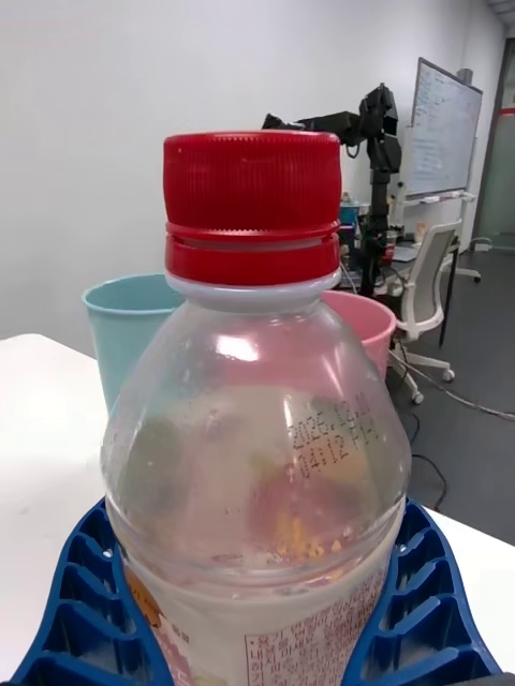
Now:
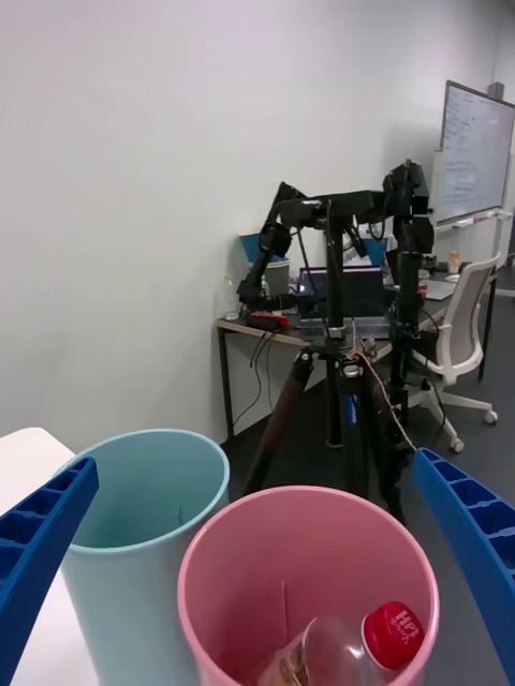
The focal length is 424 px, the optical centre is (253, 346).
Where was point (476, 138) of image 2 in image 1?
[445, 119]
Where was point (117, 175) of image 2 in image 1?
[104, 117]
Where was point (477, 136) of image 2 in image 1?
[446, 117]
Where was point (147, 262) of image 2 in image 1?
[131, 207]
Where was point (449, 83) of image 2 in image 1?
[420, 60]
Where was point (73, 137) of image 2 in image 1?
[62, 74]
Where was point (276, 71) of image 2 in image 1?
[258, 31]
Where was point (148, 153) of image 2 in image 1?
[135, 100]
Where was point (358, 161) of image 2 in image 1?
hidden
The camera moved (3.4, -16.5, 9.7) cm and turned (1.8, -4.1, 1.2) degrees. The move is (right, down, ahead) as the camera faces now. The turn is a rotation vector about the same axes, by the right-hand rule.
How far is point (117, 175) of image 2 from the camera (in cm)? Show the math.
In image 1: (104, 117)
Lens distortion: small
Without the rotation = (104, 117) rotated by (-1.8, 4.1, -1.2) degrees = (135, 141)
Shift in y = 141 − 175 = -34 px
Pixels from centre = 141 − 346 = -205 px
Depth = (focal length × move down − pixels from centre × move ahead) ÷ shift = (424 × (-16.5) − (-205) × 9.7) ÷ (-34) = (-6996 − (-1988.5)) ÷ (-34) = -5007.5 ÷ (-34) = 147.3 cm
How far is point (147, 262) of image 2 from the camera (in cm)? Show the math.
In image 1: (131, 207)
Lens distortion: small
Without the rotation = (131, 207) rotated by (-1.8, 4.1, -1.2) degrees = (162, 226)
Shift in y = 226 − 262 = -36 px
Pixels from centre = 226 − 346 = -120 px
Depth = (focal length × move down − pixels from centre × move ahead) ÷ shift = (424 × (-16.5) − (-120) × 9.7) ÷ (-36) = (-6996 − (-1164)) ÷ (-36) = -5832 ÷ (-36) = 162.0 cm
